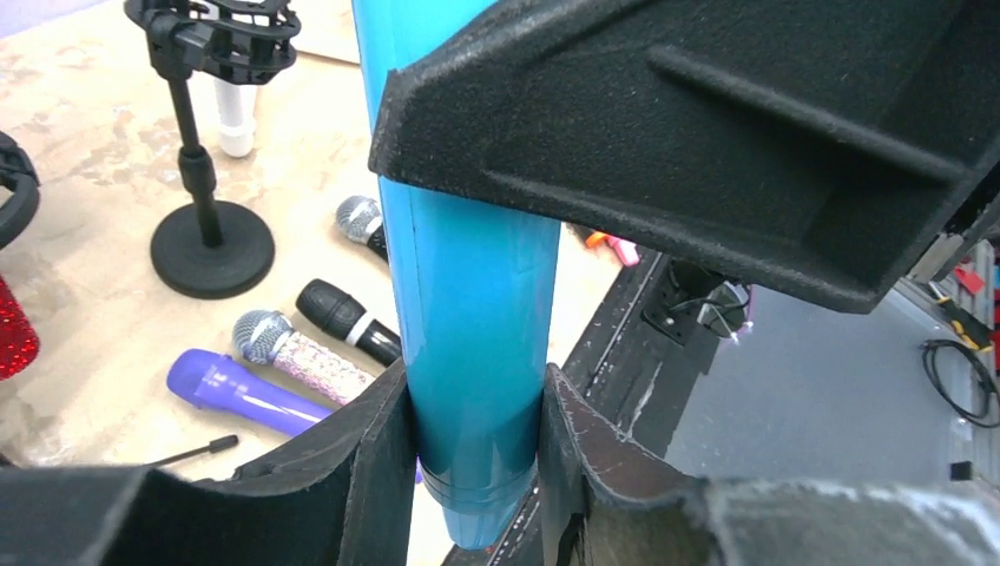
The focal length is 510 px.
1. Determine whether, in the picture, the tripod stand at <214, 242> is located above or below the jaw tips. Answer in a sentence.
The tripod stand at <214, 242> appears above the jaw tips in the picture.
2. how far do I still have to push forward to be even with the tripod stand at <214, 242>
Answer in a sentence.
The axial distance from the jaws to the tripod stand at <214, 242> is 27.6 cm.
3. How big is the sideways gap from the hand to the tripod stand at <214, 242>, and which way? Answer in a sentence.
The lateral move that lines the hand up with the tripod stand at <214, 242> is 27.6 cm to the left.
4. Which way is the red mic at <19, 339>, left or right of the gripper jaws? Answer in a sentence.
To reach the red mic at <19, 339>, the hand has to go left.
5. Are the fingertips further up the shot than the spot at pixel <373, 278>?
No.
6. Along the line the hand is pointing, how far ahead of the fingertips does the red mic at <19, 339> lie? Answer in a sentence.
The approach depth from the fingertips to the red mic at <19, 339> is about 7.1 cm.
